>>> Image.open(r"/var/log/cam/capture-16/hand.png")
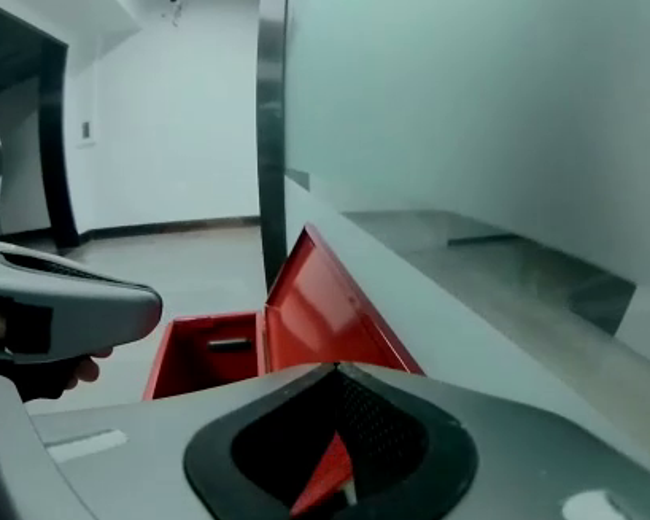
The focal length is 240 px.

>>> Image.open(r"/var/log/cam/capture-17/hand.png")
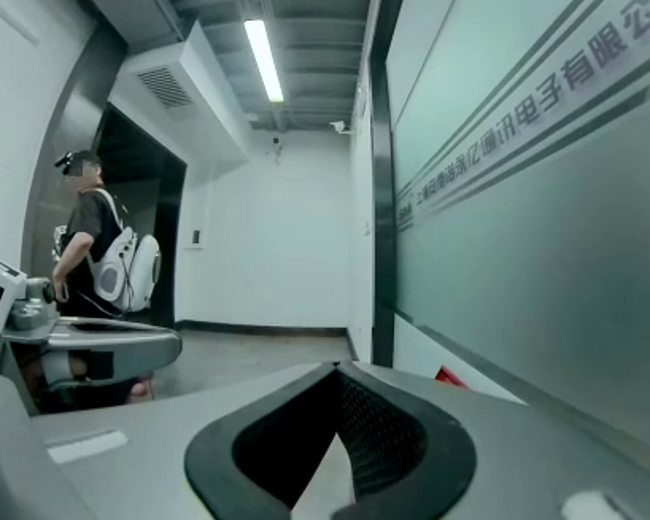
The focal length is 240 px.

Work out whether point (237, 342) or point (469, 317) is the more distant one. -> Point (237, 342)
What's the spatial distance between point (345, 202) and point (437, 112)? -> 8.9 feet
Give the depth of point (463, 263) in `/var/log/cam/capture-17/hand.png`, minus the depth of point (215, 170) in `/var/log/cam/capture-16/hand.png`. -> -6.9 feet
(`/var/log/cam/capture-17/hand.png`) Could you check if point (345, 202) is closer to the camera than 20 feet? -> Yes
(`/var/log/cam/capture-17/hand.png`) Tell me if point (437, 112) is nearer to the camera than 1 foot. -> No
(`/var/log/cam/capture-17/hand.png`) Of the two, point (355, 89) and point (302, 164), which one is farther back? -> Point (302, 164)
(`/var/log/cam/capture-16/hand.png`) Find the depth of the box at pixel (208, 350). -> 1.4 feet
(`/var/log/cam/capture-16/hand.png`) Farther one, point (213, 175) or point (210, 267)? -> Point (213, 175)
